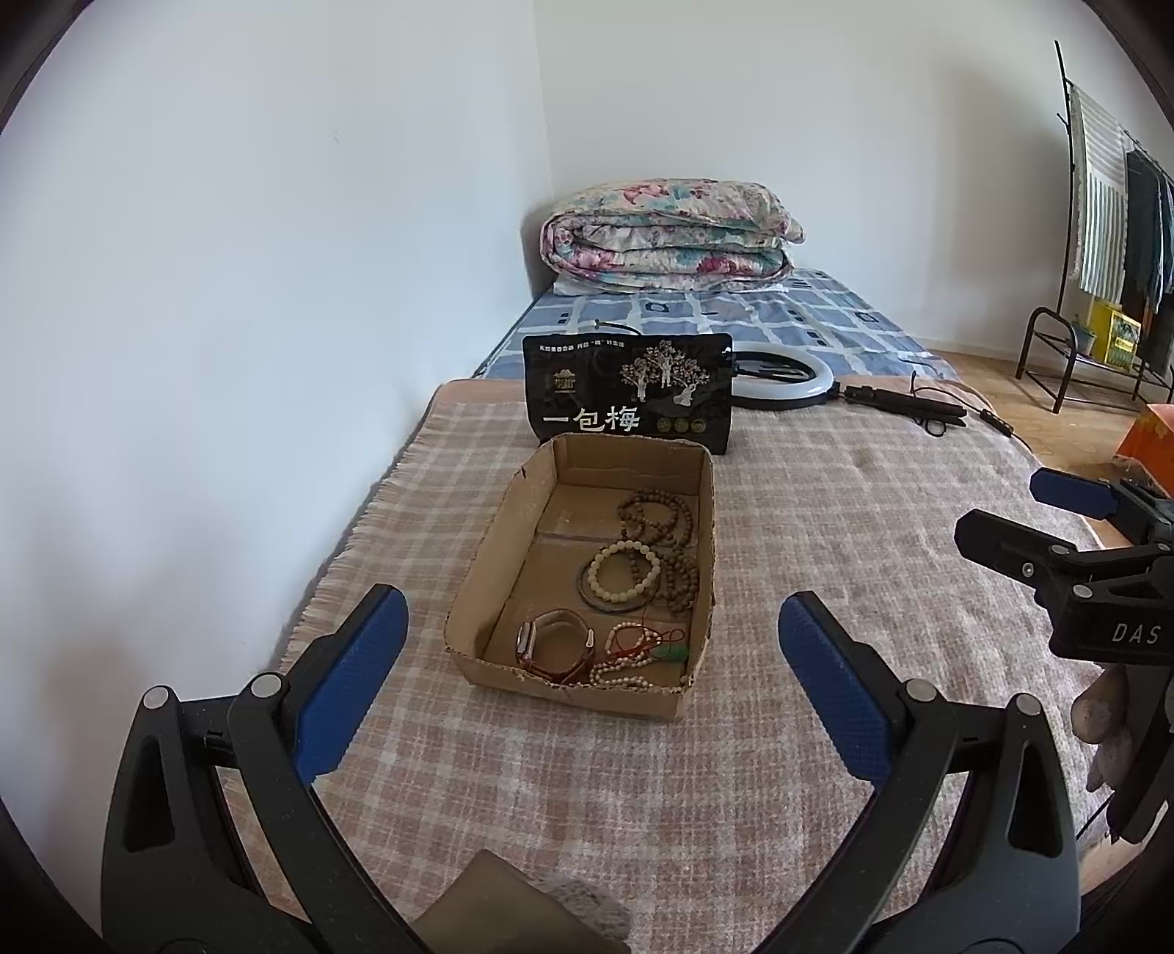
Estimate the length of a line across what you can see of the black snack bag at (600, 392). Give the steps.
Physical span ≈ 22.9 cm
Opposite edges: (526, 392), (730, 393)
Apparent span = √((730 − 526)² + (393 − 392)²) = 204 px
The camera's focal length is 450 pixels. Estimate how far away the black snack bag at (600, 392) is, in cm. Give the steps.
Depth = focal length × physical span ÷ apparent span = 450 × 22.9 ÷ 204 = 50.5 cm
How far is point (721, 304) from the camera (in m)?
1.064
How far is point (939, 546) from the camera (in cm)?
35.3
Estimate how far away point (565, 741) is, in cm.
26.5
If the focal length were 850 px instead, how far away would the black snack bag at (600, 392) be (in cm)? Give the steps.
Depth = focal length × physical span ÷ apparent span = 850 × 22.9 ÷ 204 = 95.4 cm
